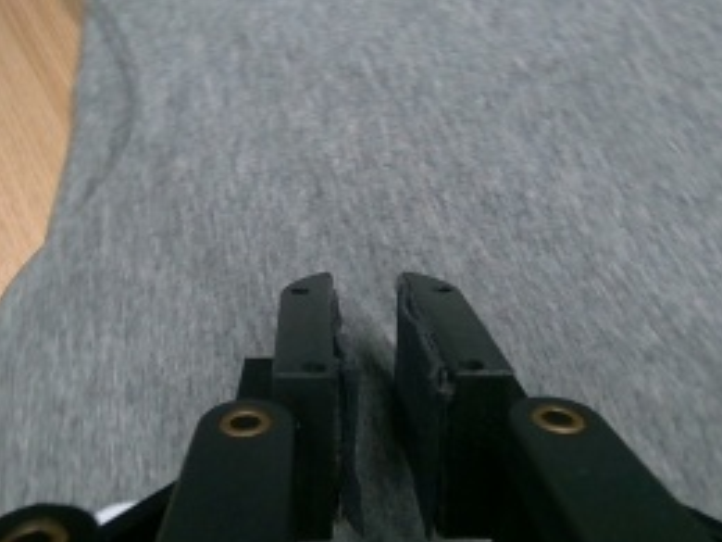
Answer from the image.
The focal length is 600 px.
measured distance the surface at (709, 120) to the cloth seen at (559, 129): 1.6 in
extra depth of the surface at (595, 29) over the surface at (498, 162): 1.0 in
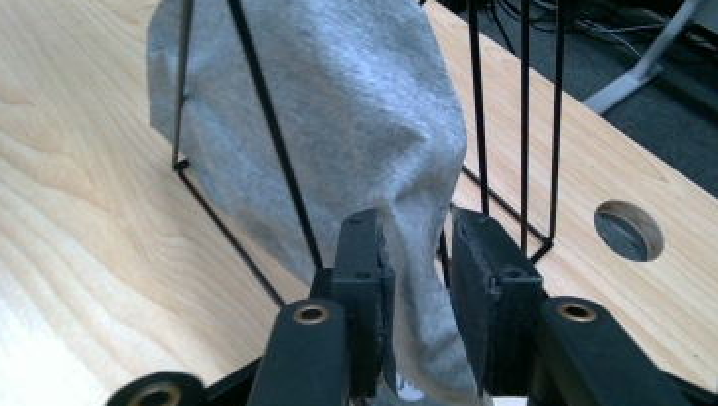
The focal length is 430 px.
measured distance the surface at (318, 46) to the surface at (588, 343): 4.7 in
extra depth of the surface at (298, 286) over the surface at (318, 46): 4.0 in
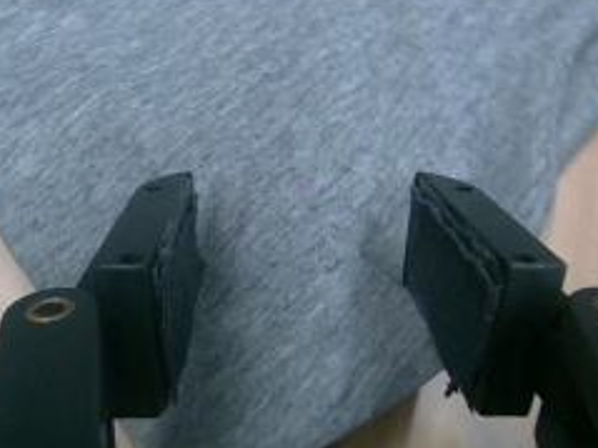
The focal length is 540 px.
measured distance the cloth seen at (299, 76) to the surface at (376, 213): 1.4 in
